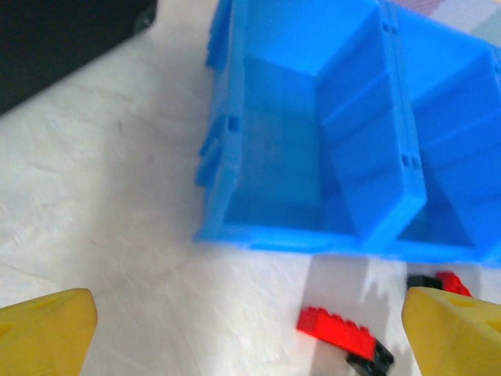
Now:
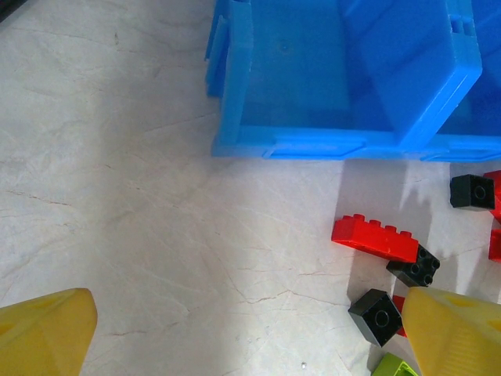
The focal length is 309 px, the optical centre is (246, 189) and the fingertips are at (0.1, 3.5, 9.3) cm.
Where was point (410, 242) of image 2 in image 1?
[368, 338]
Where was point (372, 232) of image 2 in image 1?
[334, 326]
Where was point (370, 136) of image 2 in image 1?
[336, 239]
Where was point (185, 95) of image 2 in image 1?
[175, 182]
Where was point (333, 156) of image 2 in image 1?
[303, 252]
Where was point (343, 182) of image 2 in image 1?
[310, 271]
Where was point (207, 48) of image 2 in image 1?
[201, 150]
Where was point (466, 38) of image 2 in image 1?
[414, 172]
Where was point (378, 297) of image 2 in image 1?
out of view
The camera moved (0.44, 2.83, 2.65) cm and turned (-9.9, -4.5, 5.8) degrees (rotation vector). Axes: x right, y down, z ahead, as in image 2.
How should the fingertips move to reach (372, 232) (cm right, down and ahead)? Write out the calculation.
In image 1: (334, 326)
Lens distortion: small
Corrected for the turn = (334, 326) rotated by (9.9, 4.5, -5.8) degrees = (366, 259)
Disparity in y = 259 − 232 = 27 px
Pixels from centre = 259 − 189 = 70 px
Depth = (focal length × move down − pixels from centre × move ahead) / disparity = (309 × 2.83 − 70 × 2.65) / 27 = (874.47 − 185.5) / 27 = 688.97 / 27 = 25.5 cm
Right of the camera = (x − centre x) × depth / focal length = (372 − 246) × 25.5 / 309 = 10.4 cm
Down from the camera = (y − centre y) × depth / focal length = (232 − 189) × 25.5 / 309 = 3.5 cm
From the fingertips = (right, down, depth) − fingertips = (10.4, 3.5, 25.5) − (0.1, 3.5, 9.3) = (10.3, 0.0, 16.2) cm
Is that point where the fingertips would close? no
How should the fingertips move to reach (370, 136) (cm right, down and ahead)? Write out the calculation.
In image 1: (336, 239)
Lens distortion: small
Corrected for the turn = (336, 239) rotated by (9.9, 4.5, -5.8) degrees = (364, 175)
Disparity in y = 175 − 136 = 39 px
Pixels from centre = 175 − 189 = -14 px
Depth = (focal length × move down − pixels from centre × move ahead) / disparity = (309 × 2.83 − (-14) × 2.65) / 39 = (874.47 − (-37.1)) / 39 = 911.57 / 39 = 23.4 cm
Right of the camera = (x − centre x) × depth / focal length = (370 − 246) × 23.4 / 309 = 9.4 cm
Down from the camera = (y − centre y) × depth / focal length = (136 − 189) × 23.4 / 309 = -4.0 cm
From the fingertips = (right, down, depth) − fingertips = (9.4, -4.0, 23.4) − (0.1, 3.5, 9.3) = (9.3, -7.5, 14.1) cm
Is that point where the fingertips would close? no
